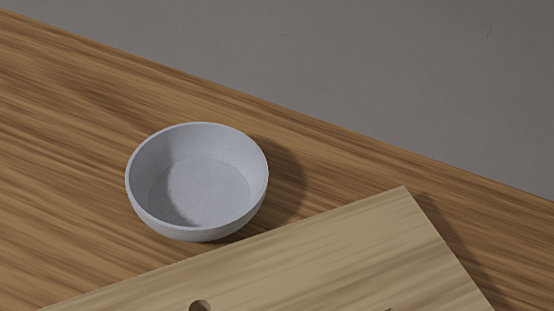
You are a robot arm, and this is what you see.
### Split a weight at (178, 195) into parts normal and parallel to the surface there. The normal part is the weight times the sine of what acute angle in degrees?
90°.

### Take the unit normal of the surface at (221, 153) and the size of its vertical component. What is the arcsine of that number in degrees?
35°.

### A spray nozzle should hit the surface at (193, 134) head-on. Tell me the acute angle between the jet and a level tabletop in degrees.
9°.

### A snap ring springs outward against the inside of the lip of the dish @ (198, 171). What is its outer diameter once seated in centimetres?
6 cm.

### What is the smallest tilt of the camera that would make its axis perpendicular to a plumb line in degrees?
48°.

